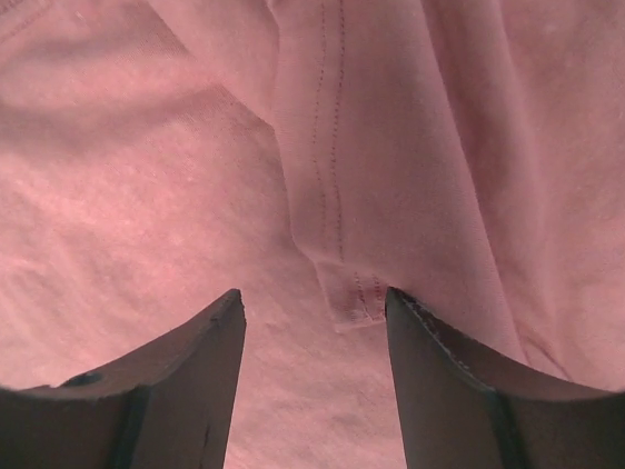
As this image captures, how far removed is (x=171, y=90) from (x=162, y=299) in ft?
0.276

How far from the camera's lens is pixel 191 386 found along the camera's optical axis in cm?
8.8

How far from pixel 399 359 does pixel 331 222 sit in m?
0.046

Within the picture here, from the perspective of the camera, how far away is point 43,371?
201 millimetres

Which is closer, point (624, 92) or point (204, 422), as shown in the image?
point (204, 422)

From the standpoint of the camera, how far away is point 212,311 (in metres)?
0.119

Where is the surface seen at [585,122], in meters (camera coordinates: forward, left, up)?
(0.142, -0.091, 0.037)

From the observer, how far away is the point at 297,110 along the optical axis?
13.4 cm

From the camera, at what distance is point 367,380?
17.4cm

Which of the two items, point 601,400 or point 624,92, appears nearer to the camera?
point 601,400

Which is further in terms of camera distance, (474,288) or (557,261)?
(557,261)

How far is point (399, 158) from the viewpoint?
12.5cm

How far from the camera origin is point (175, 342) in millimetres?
96

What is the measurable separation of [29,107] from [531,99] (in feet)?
0.619

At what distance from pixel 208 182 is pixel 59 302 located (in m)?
0.092

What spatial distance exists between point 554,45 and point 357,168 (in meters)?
0.077

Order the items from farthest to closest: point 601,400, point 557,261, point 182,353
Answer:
point 557,261 > point 182,353 > point 601,400

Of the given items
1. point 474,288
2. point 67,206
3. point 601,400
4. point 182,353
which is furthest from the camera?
point 67,206

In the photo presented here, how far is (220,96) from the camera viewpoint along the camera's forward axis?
0.522 feet

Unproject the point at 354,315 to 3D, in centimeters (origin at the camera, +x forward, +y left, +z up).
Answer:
(15.8, -1.5, -3.0)

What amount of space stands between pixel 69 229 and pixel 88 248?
0.44 inches

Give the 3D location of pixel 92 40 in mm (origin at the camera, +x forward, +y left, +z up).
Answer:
(163, 82, 73)

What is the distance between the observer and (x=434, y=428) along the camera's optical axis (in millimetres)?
87
